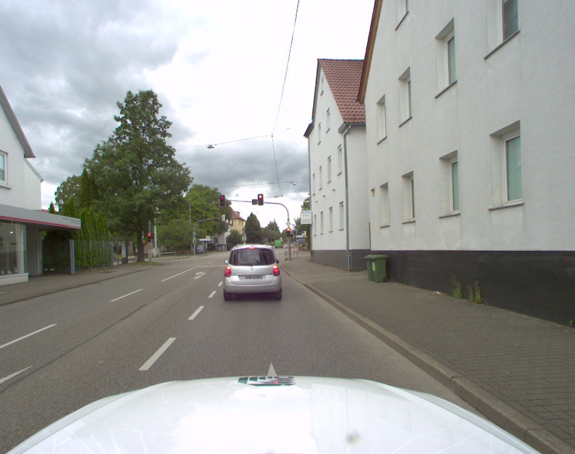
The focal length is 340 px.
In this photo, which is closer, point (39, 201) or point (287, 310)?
point (287, 310)

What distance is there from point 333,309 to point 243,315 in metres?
2.20

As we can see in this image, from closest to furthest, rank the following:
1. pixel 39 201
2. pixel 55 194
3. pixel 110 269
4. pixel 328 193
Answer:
pixel 328 193, pixel 110 269, pixel 39 201, pixel 55 194

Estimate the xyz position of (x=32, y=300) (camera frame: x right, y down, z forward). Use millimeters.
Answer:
(-8759, 2464, 11001)

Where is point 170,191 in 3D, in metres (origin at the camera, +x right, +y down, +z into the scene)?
(-12.12, -3.57, 34.74)

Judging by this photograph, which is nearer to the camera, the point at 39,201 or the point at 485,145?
the point at 485,145

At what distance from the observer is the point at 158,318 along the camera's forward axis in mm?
7115

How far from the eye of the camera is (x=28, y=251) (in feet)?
65.0

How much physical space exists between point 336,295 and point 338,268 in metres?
9.40

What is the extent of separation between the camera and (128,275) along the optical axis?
20.6m

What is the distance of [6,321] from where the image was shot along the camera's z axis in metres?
7.30

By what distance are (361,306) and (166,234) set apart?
183 feet

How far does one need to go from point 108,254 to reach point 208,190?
5189cm

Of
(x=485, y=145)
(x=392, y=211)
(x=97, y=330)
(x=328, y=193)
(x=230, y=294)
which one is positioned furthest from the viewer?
(x=328, y=193)

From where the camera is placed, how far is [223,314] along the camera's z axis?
24.6 feet

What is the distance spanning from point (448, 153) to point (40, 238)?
22.4m

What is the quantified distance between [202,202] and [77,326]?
67850 mm

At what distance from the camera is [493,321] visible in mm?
6022

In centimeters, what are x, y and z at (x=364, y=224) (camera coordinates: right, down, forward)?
(367, -9, 1709)

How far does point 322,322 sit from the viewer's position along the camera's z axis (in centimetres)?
668

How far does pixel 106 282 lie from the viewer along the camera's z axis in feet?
53.7

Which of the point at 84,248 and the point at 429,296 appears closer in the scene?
the point at 429,296

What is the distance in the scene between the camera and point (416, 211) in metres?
10.3
